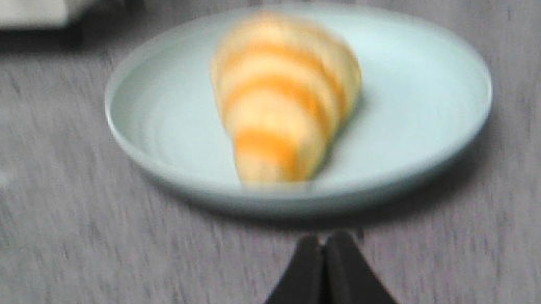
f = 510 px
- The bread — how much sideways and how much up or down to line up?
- 0.019 m to the left, then 0.009 m up
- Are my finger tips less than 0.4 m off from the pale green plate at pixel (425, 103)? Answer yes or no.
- Yes
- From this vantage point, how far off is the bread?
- 0.245 m
